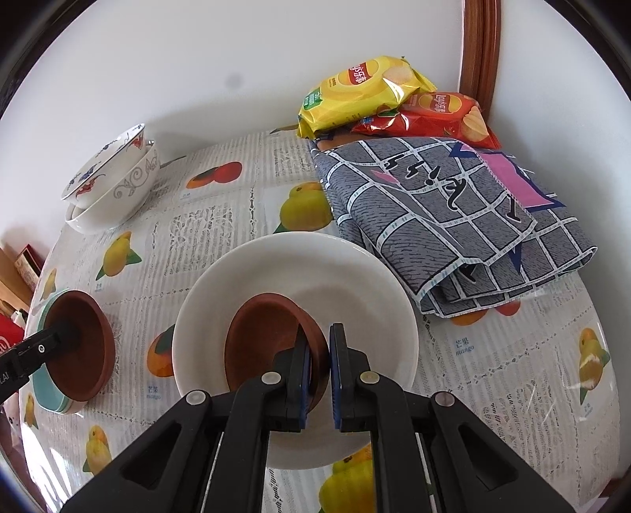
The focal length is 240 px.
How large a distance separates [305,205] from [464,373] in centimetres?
20.4

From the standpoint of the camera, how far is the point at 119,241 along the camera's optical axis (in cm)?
23.4

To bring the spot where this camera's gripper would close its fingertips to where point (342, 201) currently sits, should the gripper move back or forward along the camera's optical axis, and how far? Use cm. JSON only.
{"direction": "forward", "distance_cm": 5.0}

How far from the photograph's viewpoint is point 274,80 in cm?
30.9

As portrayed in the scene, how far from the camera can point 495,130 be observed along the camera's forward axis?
0.342m

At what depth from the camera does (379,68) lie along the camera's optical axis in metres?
0.227

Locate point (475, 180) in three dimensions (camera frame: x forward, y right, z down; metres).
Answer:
(0.194, 0.154, -0.087)

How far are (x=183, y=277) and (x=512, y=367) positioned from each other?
0.293 metres

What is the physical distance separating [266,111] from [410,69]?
0.252 m

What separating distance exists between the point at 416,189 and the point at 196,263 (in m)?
0.214

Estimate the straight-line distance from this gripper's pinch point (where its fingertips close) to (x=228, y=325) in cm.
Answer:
5.6

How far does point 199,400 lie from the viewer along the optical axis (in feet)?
0.204

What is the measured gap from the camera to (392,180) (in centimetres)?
19.6

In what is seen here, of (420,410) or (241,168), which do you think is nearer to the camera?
(420,410)

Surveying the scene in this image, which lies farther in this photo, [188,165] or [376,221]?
[188,165]

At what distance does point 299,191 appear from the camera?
0.241 m

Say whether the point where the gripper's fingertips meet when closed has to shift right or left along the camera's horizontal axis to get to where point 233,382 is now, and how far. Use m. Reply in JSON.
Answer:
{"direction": "left", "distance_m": 0.048}

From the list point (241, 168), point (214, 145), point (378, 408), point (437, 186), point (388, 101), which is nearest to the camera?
point (378, 408)

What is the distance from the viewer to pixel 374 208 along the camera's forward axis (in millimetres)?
151

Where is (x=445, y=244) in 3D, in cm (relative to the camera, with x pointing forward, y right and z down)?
(12.2, 6.9, -1.4)

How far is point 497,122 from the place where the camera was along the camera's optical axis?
32.6cm

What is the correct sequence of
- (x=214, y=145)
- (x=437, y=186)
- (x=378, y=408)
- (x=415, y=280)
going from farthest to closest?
(x=214, y=145)
(x=437, y=186)
(x=415, y=280)
(x=378, y=408)

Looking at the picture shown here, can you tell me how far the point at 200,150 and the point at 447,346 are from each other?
0.456m

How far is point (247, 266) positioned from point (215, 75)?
367 mm

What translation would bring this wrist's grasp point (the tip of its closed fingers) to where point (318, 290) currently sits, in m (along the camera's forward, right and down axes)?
(0.018, -0.003, -0.024)

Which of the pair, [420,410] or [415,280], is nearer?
[420,410]

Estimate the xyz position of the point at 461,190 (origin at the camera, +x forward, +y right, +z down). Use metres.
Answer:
(0.194, 0.133, -0.074)
